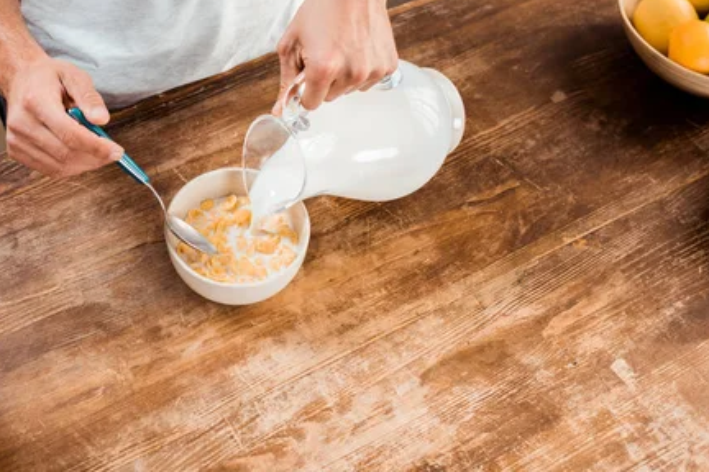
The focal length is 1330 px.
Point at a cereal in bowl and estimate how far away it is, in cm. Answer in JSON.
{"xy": [238, 241], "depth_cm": 129.9}
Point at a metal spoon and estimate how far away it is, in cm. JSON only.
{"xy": [145, 179], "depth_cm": 130.7}
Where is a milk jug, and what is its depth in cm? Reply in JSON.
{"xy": [355, 143], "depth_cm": 128.3}
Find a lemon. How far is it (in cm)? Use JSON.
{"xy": [660, 17], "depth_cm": 144.3}
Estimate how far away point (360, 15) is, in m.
1.302
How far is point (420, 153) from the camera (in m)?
1.297
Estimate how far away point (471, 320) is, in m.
1.278
